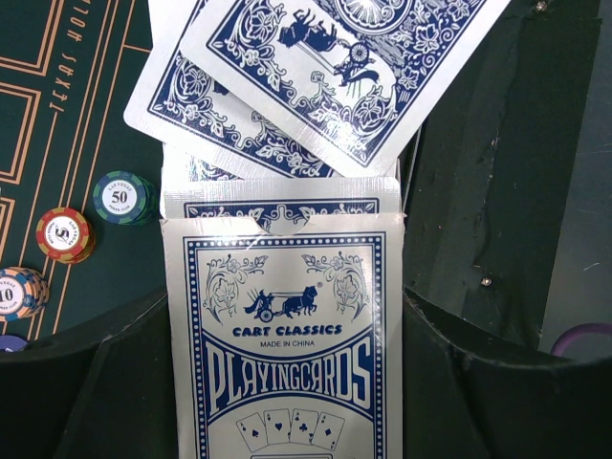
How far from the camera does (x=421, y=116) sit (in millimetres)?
103

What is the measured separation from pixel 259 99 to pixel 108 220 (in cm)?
22.7

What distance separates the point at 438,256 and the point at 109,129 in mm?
294

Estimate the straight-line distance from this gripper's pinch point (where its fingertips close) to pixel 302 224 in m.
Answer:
0.05

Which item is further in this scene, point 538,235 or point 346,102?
point 538,235

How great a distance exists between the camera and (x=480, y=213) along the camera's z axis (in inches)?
12.53

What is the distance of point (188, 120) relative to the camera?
3.97 inches

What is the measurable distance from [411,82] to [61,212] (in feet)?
0.93

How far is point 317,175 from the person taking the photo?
0.10 m

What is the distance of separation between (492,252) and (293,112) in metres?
0.28

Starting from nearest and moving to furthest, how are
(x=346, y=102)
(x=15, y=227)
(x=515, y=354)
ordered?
(x=515, y=354)
(x=346, y=102)
(x=15, y=227)

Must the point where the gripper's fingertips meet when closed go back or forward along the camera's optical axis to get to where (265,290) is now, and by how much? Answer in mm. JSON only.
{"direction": "back", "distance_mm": 47}

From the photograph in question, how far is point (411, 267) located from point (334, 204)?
23.4 centimetres

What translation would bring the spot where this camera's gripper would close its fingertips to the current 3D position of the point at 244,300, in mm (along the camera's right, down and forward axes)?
(-11, 1, -47)

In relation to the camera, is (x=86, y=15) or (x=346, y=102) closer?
(x=346, y=102)

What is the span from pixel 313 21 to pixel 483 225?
27.0cm

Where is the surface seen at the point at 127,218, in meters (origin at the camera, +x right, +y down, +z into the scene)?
(-0.132, -0.012, 0.281)

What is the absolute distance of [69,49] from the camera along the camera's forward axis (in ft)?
1.01

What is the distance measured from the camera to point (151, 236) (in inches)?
12.12

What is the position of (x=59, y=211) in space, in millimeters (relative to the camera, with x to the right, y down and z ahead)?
(-188, -17, 286)

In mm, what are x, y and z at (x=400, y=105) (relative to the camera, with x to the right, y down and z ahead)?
(26, -35, 102)

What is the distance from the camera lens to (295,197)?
0.10 metres

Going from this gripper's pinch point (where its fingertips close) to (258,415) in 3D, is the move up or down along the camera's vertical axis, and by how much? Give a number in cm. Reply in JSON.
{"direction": "down", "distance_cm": 3.3}

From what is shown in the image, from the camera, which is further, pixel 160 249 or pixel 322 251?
pixel 160 249

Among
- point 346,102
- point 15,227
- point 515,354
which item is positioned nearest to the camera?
point 515,354

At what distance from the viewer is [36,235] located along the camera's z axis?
0.30 meters

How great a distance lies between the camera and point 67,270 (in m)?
0.30
